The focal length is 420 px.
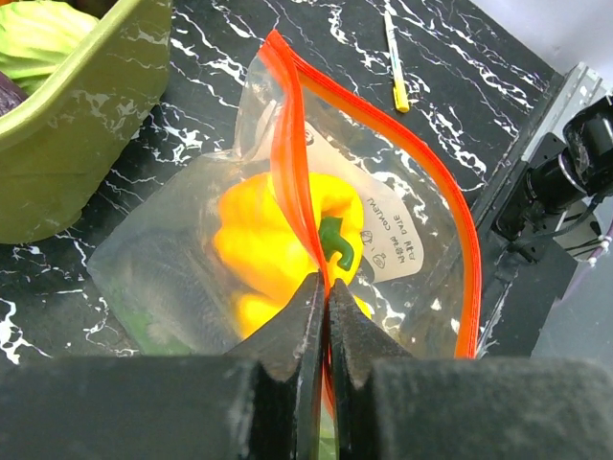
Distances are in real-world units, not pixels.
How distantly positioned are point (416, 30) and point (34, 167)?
50.7cm

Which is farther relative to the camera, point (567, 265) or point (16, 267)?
point (567, 265)

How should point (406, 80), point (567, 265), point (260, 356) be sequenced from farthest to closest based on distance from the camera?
point (406, 80), point (567, 265), point (260, 356)

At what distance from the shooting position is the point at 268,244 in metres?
0.228

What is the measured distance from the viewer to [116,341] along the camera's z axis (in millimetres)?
330

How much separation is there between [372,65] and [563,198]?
282 millimetres

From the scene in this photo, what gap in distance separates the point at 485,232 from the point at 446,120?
0.510ft

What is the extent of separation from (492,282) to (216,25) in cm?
42.4

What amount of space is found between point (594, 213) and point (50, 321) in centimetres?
61.9

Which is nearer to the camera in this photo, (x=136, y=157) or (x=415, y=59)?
(x=136, y=157)

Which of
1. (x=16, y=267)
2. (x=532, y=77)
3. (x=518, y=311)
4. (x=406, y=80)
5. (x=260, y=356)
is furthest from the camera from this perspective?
(x=532, y=77)

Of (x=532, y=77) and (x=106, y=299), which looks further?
(x=532, y=77)

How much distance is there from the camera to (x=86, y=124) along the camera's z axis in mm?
272

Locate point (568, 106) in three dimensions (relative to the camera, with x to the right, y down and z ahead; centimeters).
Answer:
(39.3, -18.5, 59.4)

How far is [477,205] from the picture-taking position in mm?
476

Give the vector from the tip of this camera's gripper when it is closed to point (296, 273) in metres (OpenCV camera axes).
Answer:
(-0.012, 0.003, 0.068)

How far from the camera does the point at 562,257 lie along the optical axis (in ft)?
1.572

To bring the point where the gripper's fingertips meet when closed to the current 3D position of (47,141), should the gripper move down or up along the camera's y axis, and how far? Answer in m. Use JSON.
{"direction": "up", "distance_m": 0.070}

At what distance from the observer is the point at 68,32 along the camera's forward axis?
29.0 cm

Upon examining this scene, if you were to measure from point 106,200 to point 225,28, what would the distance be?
24.7 cm

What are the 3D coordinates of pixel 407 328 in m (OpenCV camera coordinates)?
(0.098, 0.095, 0.395)

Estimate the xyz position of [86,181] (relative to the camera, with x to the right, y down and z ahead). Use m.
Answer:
(-0.163, -0.036, 0.318)

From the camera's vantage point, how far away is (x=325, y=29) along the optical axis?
522mm

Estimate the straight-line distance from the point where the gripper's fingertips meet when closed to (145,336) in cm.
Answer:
24.3

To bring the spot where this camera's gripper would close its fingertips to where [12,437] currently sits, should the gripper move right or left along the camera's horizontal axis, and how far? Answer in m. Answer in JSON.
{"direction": "left", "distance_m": 0.029}

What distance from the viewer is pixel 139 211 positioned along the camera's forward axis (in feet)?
1.221

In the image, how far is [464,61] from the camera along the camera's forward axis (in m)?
0.571
